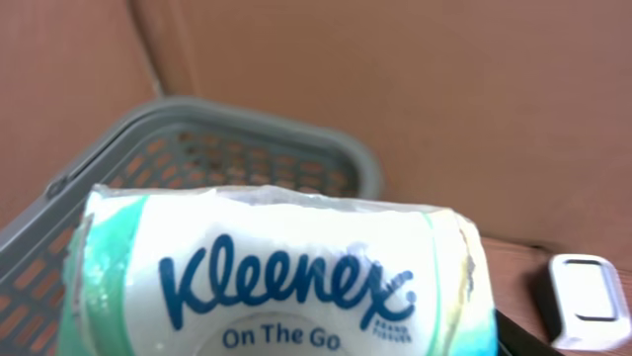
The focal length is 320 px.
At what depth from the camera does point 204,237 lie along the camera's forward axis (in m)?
0.063

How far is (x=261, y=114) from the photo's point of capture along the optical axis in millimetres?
378

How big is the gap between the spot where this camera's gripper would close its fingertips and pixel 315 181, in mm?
307

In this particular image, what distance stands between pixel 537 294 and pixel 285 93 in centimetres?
52.0

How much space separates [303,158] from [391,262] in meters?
0.321

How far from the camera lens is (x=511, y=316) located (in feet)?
1.687

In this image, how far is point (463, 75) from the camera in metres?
0.406

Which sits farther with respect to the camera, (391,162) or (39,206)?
(391,162)

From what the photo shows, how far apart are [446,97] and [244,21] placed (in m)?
0.297

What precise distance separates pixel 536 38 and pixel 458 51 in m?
0.080

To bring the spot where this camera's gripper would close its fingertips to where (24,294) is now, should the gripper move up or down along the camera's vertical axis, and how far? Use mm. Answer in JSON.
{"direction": "down", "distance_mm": 73}

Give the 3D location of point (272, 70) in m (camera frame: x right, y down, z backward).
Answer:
(-0.068, -0.163, -0.487)

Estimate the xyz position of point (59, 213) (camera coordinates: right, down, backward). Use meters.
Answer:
(-0.251, 0.034, -0.310)

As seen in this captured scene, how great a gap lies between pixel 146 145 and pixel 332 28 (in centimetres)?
27.8

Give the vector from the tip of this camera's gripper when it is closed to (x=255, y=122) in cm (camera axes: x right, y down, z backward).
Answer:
(-7.0, -9.8, -27.4)

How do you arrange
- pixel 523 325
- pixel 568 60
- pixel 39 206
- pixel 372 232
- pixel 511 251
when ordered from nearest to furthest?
pixel 372 232, pixel 39 206, pixel 568 60, pixel 523 325, pixel 511 251

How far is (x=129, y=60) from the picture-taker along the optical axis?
0.569 metres

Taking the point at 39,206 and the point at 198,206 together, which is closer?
the point at 198,206

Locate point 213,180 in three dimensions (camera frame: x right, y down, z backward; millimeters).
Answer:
(-150, 3, -467)

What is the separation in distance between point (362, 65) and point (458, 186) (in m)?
0.265

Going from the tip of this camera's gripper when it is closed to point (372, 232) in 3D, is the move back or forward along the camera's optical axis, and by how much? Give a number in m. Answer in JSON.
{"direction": "back", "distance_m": 0.029}

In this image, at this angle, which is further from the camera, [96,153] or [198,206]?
[96,153]

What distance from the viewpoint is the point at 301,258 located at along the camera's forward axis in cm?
6.3

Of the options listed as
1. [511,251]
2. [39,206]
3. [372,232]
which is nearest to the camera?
[372,232]

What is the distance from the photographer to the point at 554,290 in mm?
471

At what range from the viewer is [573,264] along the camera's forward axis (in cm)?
47.9

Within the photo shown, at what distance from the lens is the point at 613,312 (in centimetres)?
45.4
